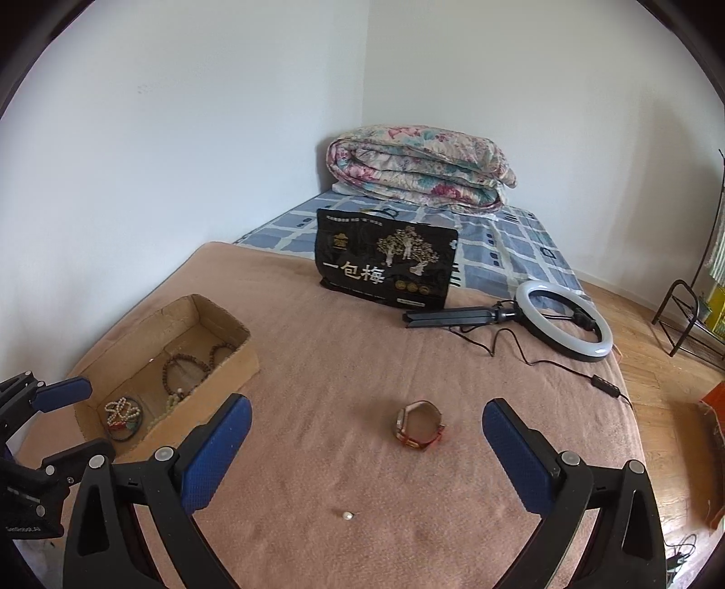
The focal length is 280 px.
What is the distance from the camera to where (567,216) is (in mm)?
1206

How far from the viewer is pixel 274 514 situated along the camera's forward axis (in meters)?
0.211

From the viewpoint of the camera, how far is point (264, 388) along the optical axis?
1.094 ft

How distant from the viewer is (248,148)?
0.641 metres

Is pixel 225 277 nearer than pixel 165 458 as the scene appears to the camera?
No

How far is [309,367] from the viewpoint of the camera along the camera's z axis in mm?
369

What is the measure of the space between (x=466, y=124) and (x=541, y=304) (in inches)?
45.01

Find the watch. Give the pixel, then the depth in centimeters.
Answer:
(419,426), 30.4 centimeters

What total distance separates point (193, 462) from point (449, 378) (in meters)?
0.350

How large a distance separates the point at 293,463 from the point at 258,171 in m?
0.788

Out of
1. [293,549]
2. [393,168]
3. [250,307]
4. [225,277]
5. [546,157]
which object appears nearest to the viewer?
[293,549]

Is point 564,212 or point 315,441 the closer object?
point 315,441

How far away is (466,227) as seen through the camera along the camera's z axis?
2.931ft

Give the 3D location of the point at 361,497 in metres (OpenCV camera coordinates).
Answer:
(-0.004, 0.183, 0.236)

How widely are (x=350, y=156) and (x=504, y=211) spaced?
76.4 centimetres

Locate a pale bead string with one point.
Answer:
(170, 406)

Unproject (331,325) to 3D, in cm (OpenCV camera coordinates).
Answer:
(-5.4, 1.8, 43.7)

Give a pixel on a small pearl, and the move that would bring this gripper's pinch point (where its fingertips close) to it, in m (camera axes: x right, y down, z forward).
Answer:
(348, 515), offset (-0.017, 0.157, 0.088)

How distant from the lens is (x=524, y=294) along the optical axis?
1.647ft

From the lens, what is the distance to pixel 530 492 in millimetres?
62
